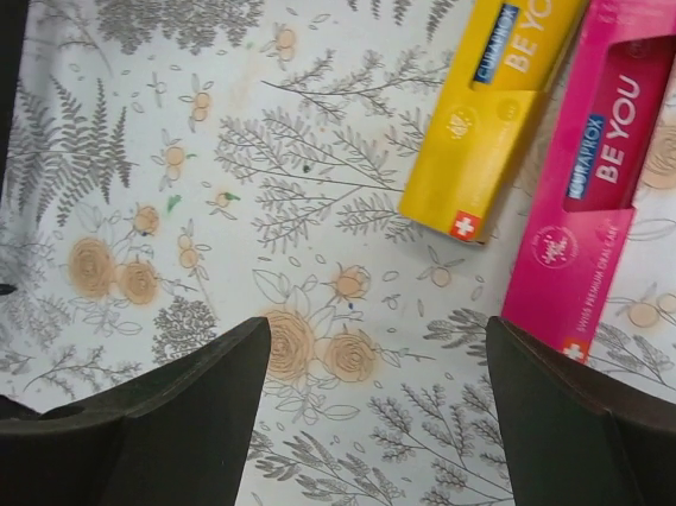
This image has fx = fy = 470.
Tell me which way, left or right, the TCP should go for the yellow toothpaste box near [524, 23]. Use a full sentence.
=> With the gripper as reference, the yellow toothpaste box near [524, 23] sits to the right.
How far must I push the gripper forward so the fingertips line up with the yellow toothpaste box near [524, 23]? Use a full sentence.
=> The along-axis distance from the fingertips to the yellow toothpaste box near [524, 23] works out to 111 millimeters.
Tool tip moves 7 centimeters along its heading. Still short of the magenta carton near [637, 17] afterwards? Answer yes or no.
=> yes
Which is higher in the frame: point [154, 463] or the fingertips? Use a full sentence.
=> The fingertips are higher in the frame.
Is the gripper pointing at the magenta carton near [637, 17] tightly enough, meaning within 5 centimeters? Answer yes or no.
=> no
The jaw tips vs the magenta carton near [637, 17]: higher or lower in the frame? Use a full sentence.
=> In the frame, the jaw tips appear lower than the magenta carton near [637, 17].
